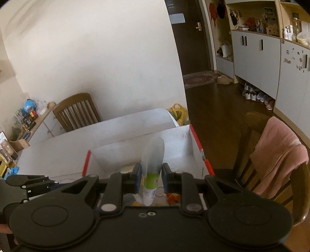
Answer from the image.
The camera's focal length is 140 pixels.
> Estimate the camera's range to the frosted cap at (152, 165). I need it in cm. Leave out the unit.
12.6
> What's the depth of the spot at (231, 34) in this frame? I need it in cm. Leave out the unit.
159.4
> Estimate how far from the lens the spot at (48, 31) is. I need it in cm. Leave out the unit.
76.7
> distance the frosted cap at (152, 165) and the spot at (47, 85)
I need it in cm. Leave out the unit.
146.5
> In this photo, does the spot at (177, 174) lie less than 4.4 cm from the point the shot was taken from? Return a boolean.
false
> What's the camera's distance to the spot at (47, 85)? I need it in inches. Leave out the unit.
42.1
